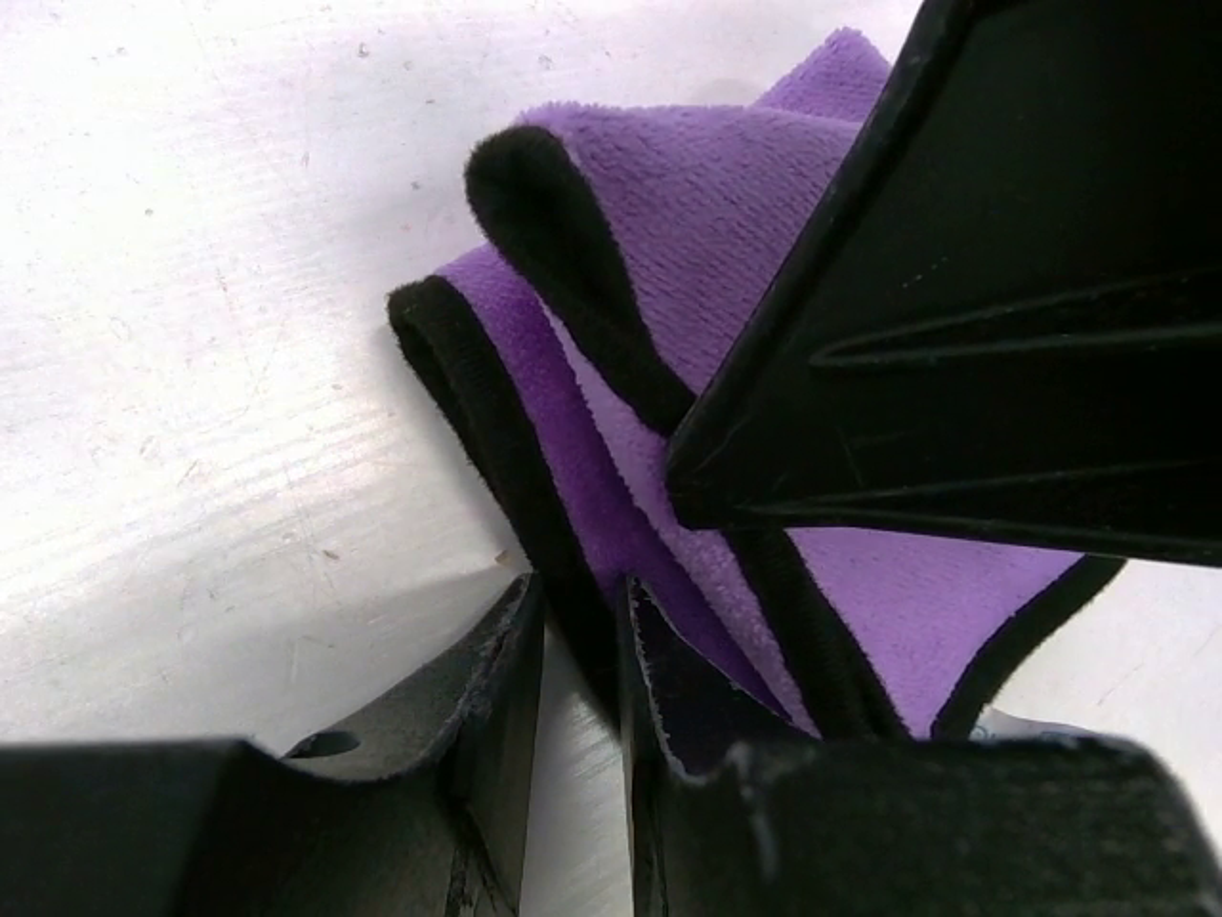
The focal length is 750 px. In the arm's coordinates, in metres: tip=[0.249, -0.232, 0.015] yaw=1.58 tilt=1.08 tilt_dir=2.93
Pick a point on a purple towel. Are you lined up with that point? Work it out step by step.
Purple towel: pixel (569, 339)
Spot straight below the gripper: (582, 587)
Offset right in the image ≈ -0.014 m
Offset up in the image ≈ 0.038 m
Image right, in the arm's axes = (cos(yaw), sin(yaw)) = (cos(1.58), sin(1.58)) = (-0.009, 1.000)
Image up, in the arm's axes = (-sin(yaw), cos(yaw)) = (-1.000, -0.009)
Move = offset right * image right + offset up * image up = -0.014 * (-0.009, 1.000) + 0.038 * (-1.000, -0.009) = (-0.038, -0.014) m
Goal = tip + move = (0.249, -0.232) + (-0.038, -0.014) = (0.211, -0.246) m
Distance to move = sqrt((-0.038)^2 + (-0.014)^2) = 0.040 m
Lined up (within 0.02 m)? 0.040 >= 0.02, so no
